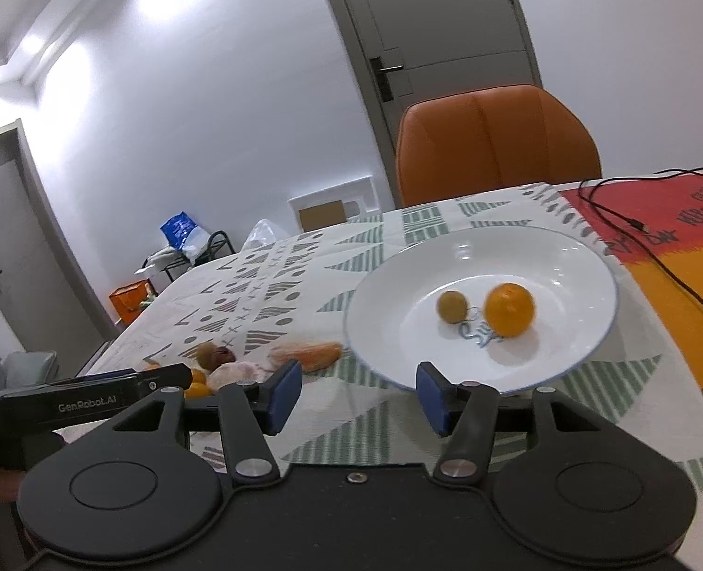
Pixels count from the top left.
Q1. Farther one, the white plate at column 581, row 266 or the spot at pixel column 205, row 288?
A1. the spot at pixel column 205, row 288

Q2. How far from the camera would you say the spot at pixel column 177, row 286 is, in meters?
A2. 0.595 m

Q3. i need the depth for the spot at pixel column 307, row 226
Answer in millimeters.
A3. 1822 mm

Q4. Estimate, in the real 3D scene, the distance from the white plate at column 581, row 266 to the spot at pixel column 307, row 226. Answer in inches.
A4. 65.8 in

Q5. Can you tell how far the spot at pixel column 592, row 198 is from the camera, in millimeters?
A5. 392 mm

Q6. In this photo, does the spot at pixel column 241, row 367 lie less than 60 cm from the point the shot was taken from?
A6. yep

